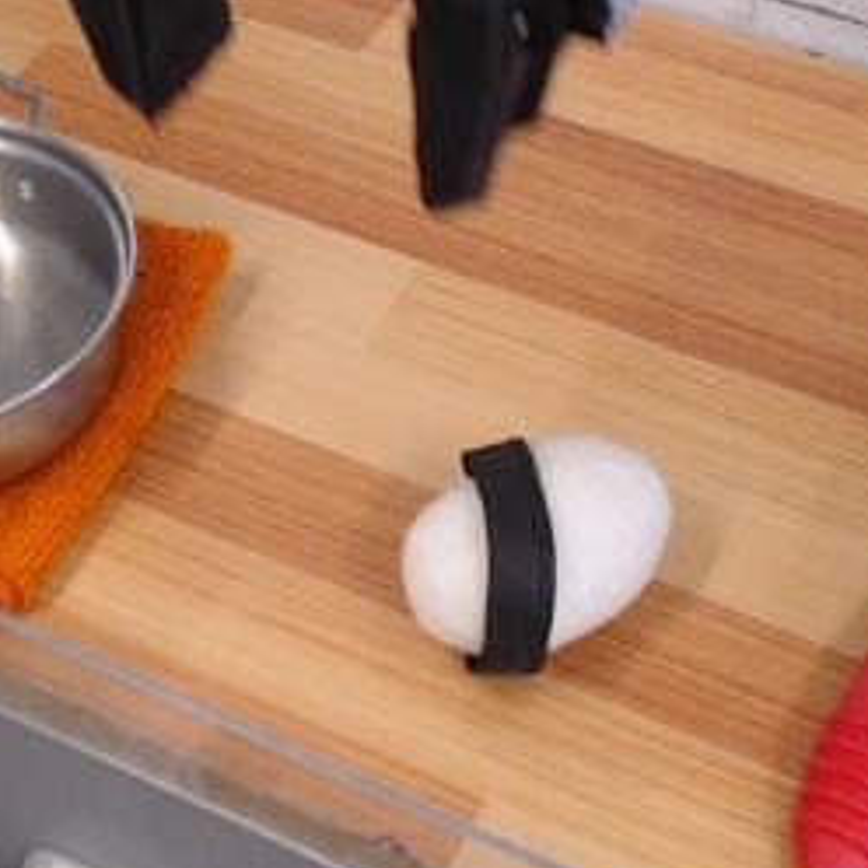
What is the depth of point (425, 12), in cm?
29.8
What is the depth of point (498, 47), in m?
0.297
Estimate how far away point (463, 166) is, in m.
0.320
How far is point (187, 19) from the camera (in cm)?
34.8
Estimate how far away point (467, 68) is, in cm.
30.3
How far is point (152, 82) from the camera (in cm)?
34.4
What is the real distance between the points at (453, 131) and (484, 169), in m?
0.009
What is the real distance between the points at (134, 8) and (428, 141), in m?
0.051
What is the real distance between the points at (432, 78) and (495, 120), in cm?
1.1
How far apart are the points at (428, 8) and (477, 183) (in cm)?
3.6
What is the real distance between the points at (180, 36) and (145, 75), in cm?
1.1
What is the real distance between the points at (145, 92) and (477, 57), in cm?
6.8
